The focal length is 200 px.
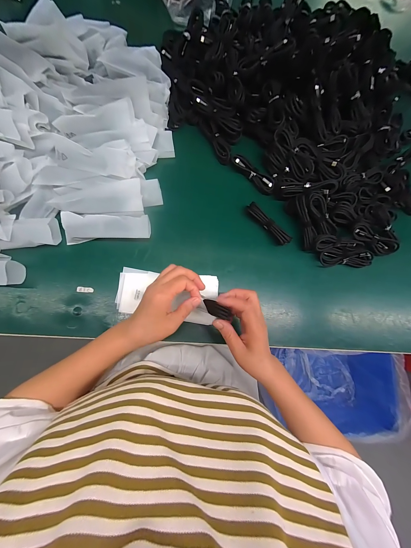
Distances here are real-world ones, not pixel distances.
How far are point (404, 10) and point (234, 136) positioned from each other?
689mm

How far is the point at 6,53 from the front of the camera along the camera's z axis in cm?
35.3

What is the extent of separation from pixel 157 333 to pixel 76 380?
133mm

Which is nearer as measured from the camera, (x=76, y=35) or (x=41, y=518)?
(x=41, y=518)

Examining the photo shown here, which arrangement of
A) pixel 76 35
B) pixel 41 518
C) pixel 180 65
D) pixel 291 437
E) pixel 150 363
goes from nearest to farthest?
pixel 41 518 → pixel 291 437 → pixel 150 363 → pixel 76 35 → pixel 180 65

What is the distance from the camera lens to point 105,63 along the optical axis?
40.9 centimetres

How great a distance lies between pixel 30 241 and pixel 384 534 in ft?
1.981

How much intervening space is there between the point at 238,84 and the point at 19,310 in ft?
1.956

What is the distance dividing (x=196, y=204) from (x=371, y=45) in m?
0.489

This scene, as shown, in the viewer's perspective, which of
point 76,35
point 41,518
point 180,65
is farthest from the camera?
point 180,65

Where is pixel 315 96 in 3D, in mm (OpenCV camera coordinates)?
(217, -351, 400)

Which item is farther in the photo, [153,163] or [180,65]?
[180,65]

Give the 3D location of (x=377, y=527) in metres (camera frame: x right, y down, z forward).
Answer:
(0.179, 0.263, 0.210)

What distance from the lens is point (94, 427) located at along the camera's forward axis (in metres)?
0.195

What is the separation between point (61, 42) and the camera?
0.358m

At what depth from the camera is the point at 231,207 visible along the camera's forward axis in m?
0.445

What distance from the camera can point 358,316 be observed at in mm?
420

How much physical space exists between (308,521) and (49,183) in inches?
22.45

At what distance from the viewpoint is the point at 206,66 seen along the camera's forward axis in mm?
434

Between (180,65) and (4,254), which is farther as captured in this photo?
(180,65)

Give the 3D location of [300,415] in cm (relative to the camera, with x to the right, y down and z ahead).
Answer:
(14.9, 22.2, 31.8)

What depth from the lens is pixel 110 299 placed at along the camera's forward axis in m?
0.377

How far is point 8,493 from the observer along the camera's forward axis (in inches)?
5.99
